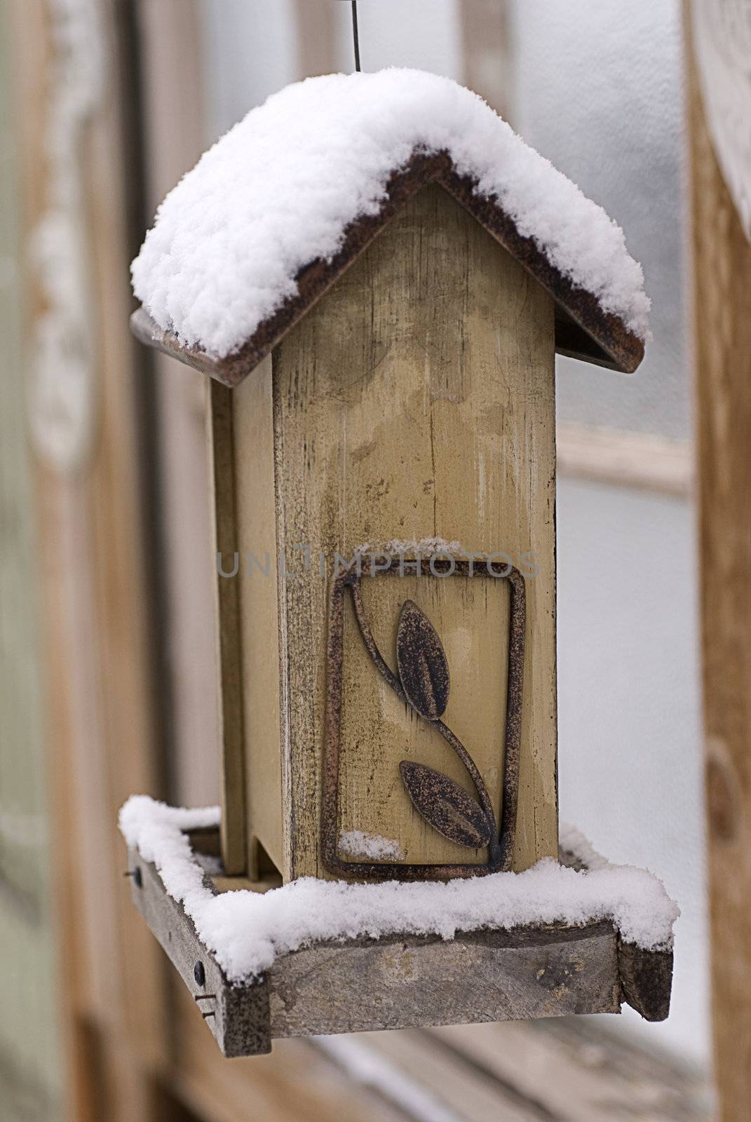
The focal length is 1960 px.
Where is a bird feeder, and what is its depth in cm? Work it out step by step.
Pixel: (388, 549)
Endpoints: (375, 78), (395, 1026)
Size in pixels = √((395 - 375)² + (1026 - 78)²) = 948 px
Real size ≈ 31.8 cm
Distance = focal length × real size / size in pixels = 1960 × 31.8 / 948 = 65.7 cm
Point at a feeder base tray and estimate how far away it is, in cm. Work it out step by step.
Pixel: (407, 975)
Endpoints: (173, 962), (667, 979)
Size in pixels = √((667 - 173)² + (979 - 962)²) = 494 px
Real size ≈ 16.2 cm
Distance = focal length × real size / size in pixels = 1960 × 16.2 / 494 = 64.3 cm
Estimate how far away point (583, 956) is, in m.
0.650
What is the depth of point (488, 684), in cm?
67.2
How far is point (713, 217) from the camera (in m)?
0.897
